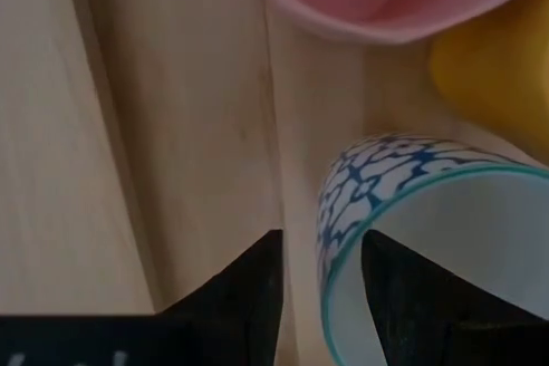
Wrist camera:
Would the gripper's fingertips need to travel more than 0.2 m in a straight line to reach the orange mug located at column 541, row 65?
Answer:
no
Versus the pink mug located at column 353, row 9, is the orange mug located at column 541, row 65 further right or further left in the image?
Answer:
right
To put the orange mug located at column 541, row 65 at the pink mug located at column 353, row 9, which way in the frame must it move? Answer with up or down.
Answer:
up
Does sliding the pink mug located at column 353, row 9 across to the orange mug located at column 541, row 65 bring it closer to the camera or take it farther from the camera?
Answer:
closer
